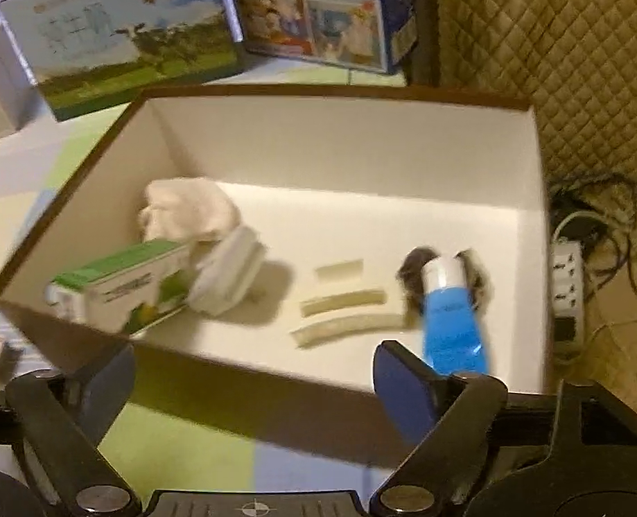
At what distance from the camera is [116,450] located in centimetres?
34.5

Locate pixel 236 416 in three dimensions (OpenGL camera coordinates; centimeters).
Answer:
(-4.9, -9.9, -31.0)

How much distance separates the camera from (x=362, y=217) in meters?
0.46

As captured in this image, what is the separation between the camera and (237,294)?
37.3cm

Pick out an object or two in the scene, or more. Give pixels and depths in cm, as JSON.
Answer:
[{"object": "dark scrunchie", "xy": [410, 275], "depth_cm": 37.9}, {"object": "cream hair clip", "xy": [341, 306], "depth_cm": 38.0}, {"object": "green carton", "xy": [125, 289], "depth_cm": 34.1}, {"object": "white cloth", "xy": [190, 206], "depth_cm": 43.6}, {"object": "quilted chair", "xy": [547, 24], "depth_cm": 63.2}, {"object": "blue tube", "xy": [449, 324], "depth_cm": 33.8}]

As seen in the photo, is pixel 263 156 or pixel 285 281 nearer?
pixel 285 281

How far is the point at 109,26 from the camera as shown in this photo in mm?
559

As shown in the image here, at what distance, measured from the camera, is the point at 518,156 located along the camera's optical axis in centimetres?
39.5

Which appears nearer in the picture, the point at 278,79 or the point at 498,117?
the point at 498,117

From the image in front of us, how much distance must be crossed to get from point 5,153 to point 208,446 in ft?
1.76

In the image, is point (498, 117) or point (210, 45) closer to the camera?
point (498, 117)

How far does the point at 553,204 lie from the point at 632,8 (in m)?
0.36

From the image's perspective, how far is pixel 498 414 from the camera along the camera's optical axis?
0.277ft

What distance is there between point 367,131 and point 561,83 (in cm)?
46.5

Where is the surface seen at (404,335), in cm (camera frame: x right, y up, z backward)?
(6.4, -5.7, -37.8)

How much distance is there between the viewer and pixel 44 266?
34.9cm

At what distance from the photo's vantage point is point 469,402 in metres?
0.09

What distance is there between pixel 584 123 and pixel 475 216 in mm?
463
